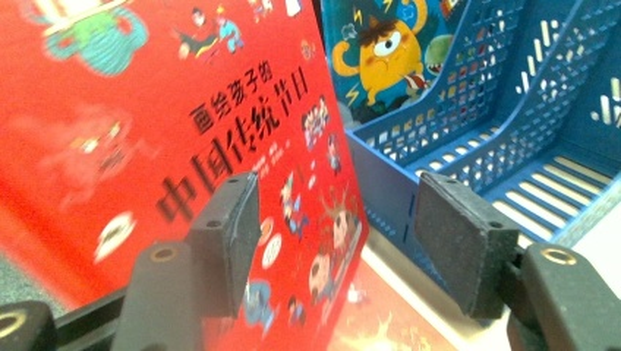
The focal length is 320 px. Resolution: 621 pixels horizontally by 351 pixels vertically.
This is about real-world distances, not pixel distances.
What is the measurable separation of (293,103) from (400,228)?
0.16 m

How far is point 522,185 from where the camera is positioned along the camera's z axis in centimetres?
34.3

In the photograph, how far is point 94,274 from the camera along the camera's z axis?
0.216 feet

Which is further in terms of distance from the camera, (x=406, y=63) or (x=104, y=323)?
(x=406, y=63)

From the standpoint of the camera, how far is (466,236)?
7.5cm

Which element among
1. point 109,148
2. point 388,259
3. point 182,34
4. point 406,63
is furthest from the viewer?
point 406,63

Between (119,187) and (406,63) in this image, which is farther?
(406,63)

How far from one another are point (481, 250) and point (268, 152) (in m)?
0.10

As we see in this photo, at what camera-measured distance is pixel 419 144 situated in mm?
365

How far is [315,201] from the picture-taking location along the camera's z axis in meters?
0.20

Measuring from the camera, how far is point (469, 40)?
1.042 feet

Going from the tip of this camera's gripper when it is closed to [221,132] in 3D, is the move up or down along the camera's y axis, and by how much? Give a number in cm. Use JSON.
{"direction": "up", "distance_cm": 2.5}

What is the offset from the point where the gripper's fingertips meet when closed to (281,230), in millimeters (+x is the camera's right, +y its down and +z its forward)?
(-23, 20, 51)

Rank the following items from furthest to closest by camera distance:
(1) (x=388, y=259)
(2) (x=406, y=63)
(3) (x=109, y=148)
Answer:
(2) (x=406, y=63), (1) (x=388, y=259), (3) (x=109, y=148)

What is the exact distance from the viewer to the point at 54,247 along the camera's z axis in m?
0.07

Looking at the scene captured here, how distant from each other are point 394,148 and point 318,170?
167 millimetres

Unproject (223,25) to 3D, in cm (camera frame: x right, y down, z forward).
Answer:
(-3.4, -6.0, 12.5)

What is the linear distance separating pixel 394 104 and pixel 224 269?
0.35 meters

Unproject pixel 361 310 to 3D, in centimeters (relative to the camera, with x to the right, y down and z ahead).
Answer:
(4.2, 10.9, 25.5)

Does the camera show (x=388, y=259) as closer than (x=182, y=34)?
No

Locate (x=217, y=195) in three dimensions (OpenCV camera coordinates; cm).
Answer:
(-2.4, 0.5, 8.2)

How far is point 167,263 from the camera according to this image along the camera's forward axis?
0.190 ft

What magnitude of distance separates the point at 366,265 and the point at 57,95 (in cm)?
25.8

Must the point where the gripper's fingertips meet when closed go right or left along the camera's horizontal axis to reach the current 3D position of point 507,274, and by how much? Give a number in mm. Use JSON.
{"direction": "right", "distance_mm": 34}

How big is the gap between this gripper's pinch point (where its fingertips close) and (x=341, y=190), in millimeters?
124

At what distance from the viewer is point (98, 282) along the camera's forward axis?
2.61 inches

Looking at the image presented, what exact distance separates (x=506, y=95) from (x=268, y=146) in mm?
384
